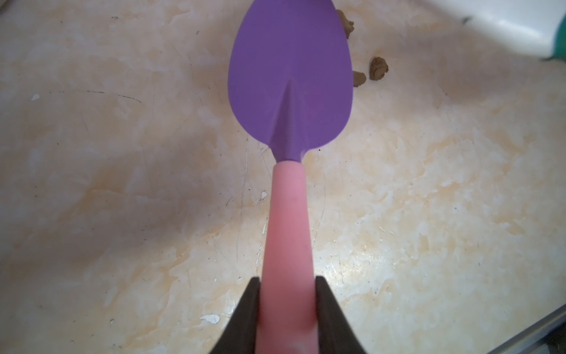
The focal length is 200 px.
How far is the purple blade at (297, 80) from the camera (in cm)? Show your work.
Real span: about 7.2 cm
Edges: (228, 80), (352, 80)
Span in the image = 352 - 228 = 124 px
Depth = focal length * real span / span in the image = 200 * 7.2 / 124 = 11.6 cm
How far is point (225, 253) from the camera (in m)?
0.196
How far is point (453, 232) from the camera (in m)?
0.238
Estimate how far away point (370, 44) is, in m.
0.242
